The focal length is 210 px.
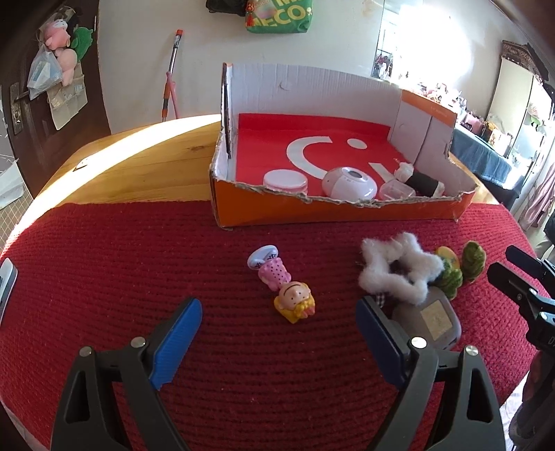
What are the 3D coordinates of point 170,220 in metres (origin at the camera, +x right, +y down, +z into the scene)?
(-0.092, -0.018, 0.167)

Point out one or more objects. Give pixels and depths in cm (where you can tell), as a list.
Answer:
- clear case [397, 191]
- white fluffy star [399, 269]: 13.5 cm
- grey gadget [432, 319]: 10.1 cm
- white lid [284, 180]: 17.7 cm
- black-and-white plush [420, 177]: 19.7 cm
- orange cardboard box [340, 212]: 15.3 cm

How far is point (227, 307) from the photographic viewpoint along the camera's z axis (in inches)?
4.85

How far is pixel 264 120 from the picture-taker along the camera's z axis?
0.915 ft

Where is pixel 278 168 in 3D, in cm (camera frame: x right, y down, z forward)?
(0.0, -7.9, 22.2)

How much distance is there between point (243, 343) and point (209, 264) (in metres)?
0.060

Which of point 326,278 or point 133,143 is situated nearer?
point 326,278

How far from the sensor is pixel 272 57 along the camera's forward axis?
0.855m

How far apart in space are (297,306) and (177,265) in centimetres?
8.8

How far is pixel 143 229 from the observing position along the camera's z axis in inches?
6.23

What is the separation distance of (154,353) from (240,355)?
0.183 feet

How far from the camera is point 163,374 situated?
2.38 inches

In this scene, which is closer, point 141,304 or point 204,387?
point 204,387

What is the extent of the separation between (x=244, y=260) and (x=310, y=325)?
63 millimetres

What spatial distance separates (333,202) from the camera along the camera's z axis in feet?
0.417

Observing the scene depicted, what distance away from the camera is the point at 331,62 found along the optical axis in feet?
2.921

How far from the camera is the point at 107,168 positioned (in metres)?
0.238

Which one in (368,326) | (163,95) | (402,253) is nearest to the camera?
(368,326)
